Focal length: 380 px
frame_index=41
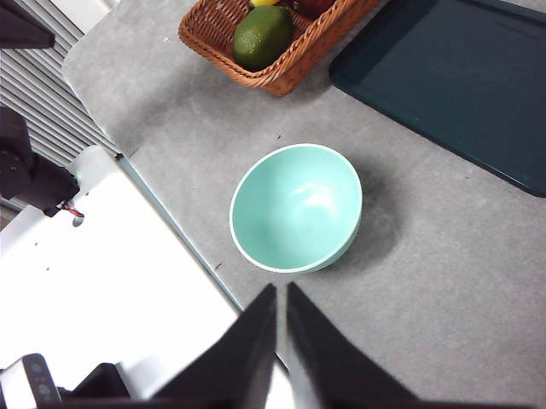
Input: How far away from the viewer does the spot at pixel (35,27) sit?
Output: The depth of the spot at pixel (35,27) is 27.1 cm.
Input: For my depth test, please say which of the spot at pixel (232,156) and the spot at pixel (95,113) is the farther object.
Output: Of the spot at pixel (232,156) and the spot at pixel (95,113), the one with the larger depth is the spot at pixel (95,113).
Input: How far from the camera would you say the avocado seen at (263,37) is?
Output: The z-distance from the camera to the avocado seen at (263,37) is 42.5 cm.
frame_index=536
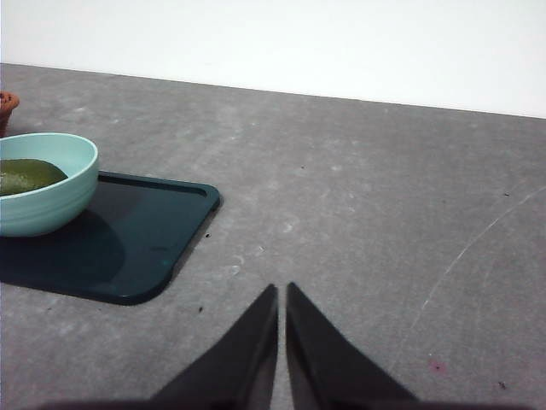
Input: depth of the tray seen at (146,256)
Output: The estimated depth of the tray seen at (146,256) from the camera is 30.8 cm.
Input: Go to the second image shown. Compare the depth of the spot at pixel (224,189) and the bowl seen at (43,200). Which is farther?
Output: Between the spot at pixel (224,189) and the bowl seen at (43,200), the object deeper in the scene is the spot at pixel (224,189).
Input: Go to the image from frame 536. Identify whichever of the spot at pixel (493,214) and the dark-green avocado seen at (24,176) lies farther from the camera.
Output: Of the spot at pixel (493,214) and the dark-green avocado seen at (24,176), the more distant from the viewpoint is the spot at pixel (493,214).
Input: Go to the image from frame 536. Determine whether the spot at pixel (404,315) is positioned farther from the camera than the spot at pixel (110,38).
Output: no
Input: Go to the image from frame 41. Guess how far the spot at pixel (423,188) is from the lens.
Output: As far as I can tell, the spot at pixel (423,188) is 34.5 cm from the camera.
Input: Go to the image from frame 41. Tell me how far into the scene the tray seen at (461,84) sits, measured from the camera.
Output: The tray seen at (461,84) has a depth from the camera of 36.9 cm.
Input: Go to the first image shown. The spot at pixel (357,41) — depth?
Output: As far as I can tell, the spot at pixel (357,41) is 44.0 cm from the camera.
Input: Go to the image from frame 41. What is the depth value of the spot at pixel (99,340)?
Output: The range from the camera to the spot at pixel (99,340) is 40.7 cm.
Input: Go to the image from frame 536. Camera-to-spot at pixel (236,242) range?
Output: The spot at pixel (236,242) lies at roughly 33.2 cm from the camera.
